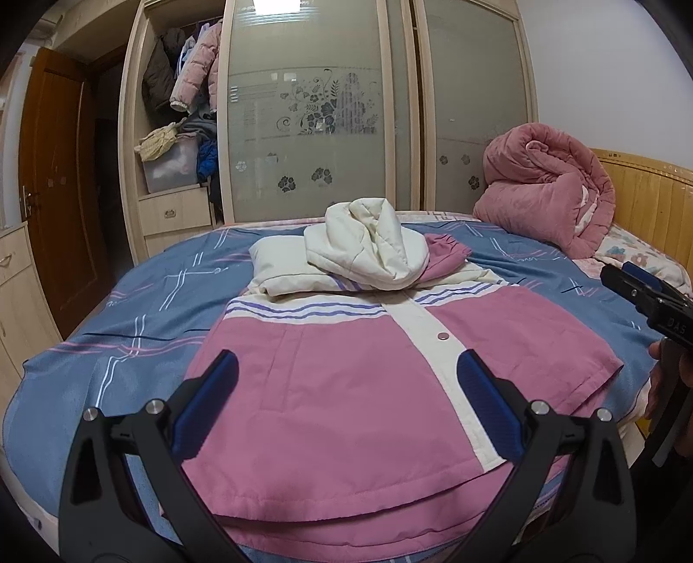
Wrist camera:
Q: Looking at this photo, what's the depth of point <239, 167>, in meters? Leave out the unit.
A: 1.08
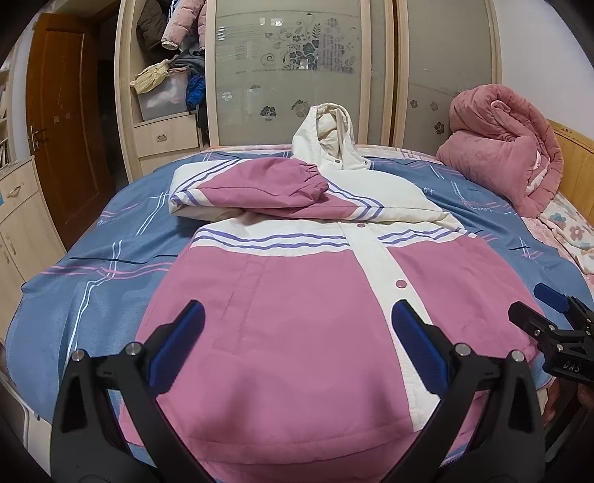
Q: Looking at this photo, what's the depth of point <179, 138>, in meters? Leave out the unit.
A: 1.08
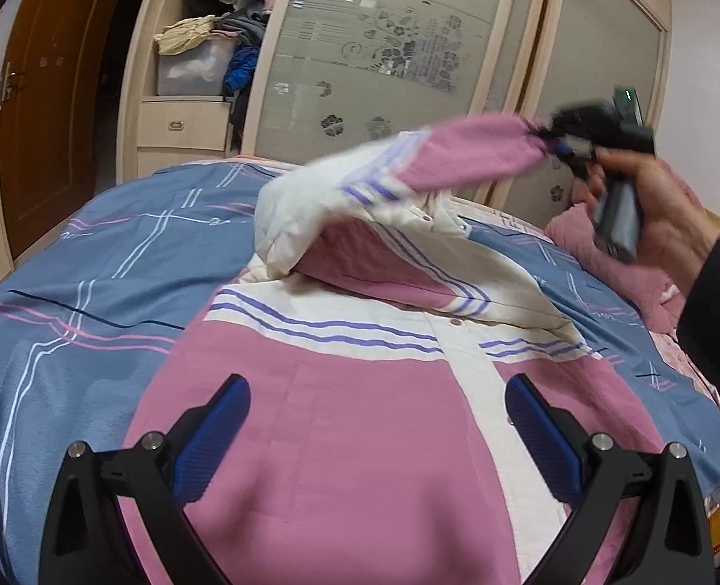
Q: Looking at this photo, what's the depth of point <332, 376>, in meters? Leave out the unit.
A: 0.26
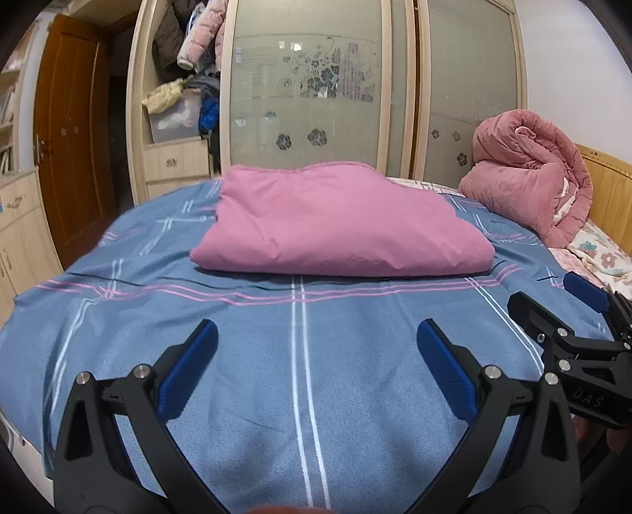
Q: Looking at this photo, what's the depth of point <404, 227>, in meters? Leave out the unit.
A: 0.39
